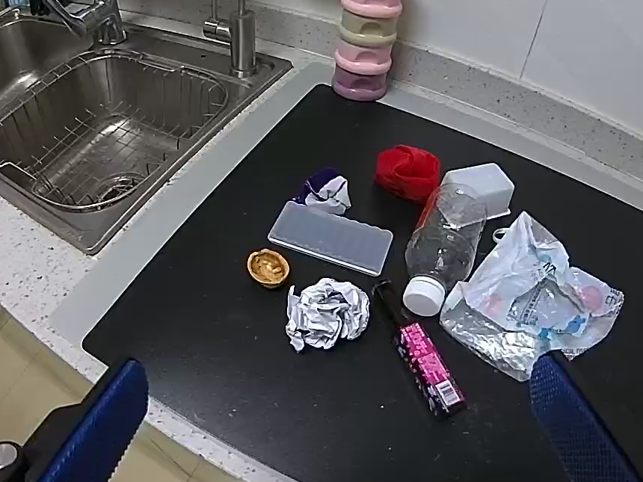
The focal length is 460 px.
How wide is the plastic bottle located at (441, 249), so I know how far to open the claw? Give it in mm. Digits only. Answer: 60
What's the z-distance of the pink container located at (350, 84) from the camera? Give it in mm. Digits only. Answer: 579
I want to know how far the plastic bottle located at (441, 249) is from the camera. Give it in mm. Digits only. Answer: 382
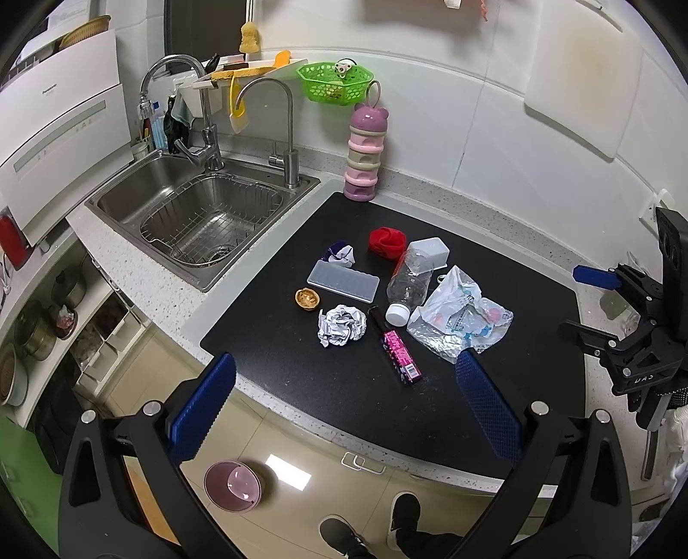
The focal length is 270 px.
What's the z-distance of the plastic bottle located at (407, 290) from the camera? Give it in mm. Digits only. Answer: 378
